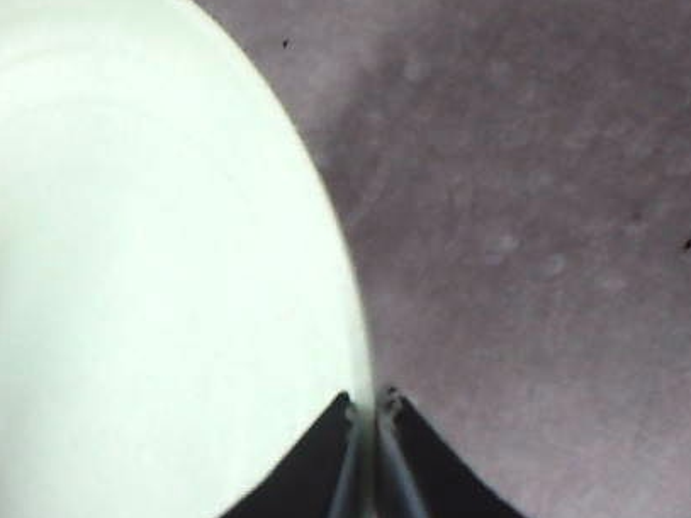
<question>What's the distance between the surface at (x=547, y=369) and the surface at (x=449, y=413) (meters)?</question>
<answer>0.050</answer>
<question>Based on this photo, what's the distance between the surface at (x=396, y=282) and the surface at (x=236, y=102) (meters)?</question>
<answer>0.213</answer>
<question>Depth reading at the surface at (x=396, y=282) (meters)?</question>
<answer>0.367</answer>
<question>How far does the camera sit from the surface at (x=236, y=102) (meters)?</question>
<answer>0.164</answer>
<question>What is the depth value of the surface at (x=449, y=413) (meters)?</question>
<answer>0.355</answer>
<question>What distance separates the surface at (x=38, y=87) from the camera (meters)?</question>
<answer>0.191</answer>
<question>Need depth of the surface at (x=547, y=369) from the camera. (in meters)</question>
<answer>0.340</answer>
